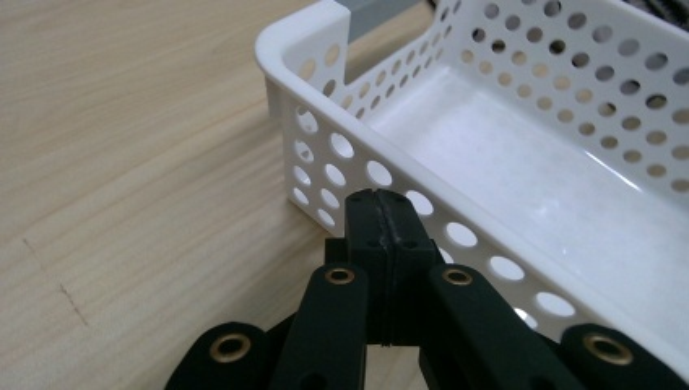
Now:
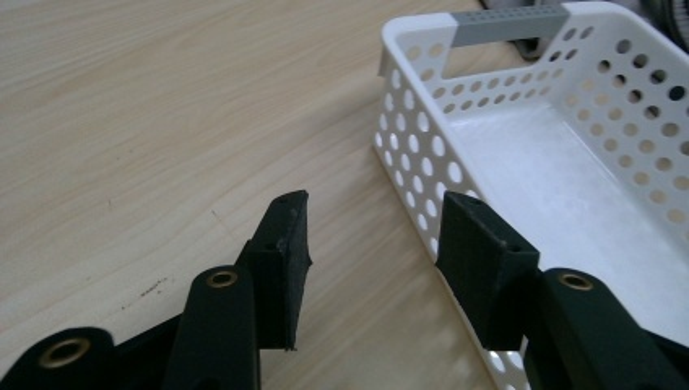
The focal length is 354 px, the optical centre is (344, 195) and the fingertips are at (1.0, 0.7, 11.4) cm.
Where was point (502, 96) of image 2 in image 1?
[406, 76]
